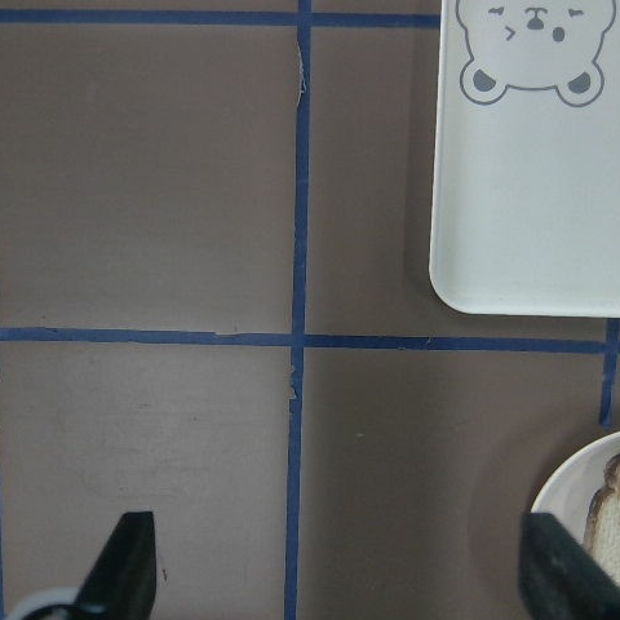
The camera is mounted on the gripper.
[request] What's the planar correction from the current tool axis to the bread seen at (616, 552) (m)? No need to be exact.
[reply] Go 0.24 metres right and 0.16 metres down.
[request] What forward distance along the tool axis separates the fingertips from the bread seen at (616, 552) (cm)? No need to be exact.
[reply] Roughly 29 centimetres.
